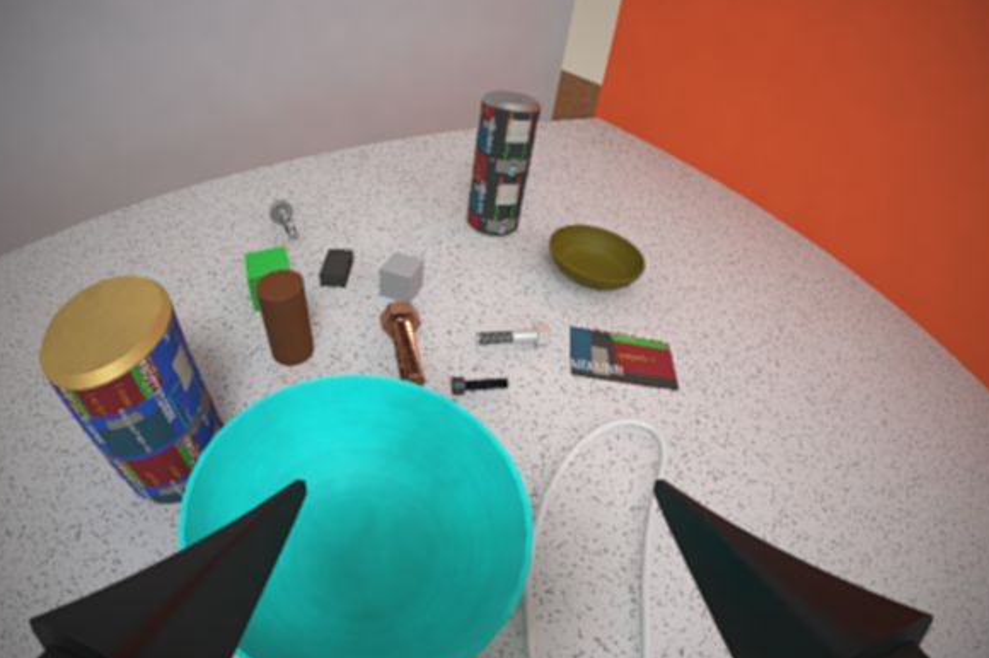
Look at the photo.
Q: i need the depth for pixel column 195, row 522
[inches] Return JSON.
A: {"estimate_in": 6.5}
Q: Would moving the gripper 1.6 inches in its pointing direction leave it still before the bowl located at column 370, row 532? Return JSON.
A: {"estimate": true}
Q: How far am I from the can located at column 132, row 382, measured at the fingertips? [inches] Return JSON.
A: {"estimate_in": 6.0}
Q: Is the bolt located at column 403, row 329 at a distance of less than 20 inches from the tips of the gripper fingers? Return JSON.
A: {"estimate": true}
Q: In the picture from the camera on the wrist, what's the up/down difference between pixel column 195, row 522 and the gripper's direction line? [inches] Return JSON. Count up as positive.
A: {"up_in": -2.0}
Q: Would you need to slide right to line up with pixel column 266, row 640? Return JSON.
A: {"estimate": false}
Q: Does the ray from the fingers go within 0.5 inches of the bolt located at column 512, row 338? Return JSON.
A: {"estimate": false}
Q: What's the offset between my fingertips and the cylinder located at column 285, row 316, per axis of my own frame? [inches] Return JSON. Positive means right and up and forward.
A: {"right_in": -4.7, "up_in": 0.9, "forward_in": 6.4}
